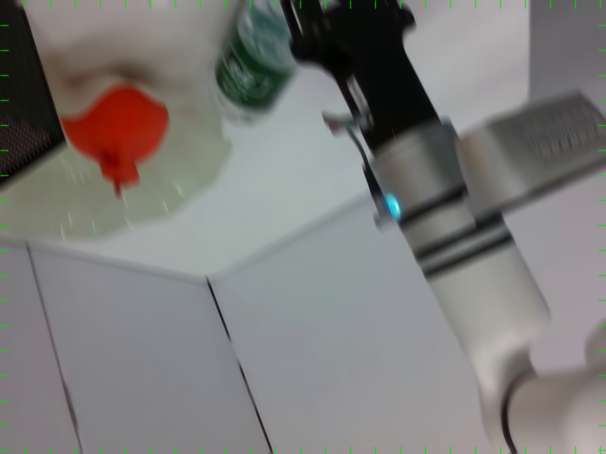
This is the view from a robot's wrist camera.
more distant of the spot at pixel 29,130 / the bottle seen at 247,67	the bottle seen at 247,67
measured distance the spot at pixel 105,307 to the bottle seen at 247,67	0.415 m
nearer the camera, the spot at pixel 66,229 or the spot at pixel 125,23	the spot at pixel 125,23
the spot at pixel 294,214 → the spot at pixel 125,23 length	0.503 m
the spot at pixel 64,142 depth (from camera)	0.338 m
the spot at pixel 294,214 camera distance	0.894 m
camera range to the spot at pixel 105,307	0.721 m
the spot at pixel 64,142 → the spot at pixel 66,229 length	0.242 m
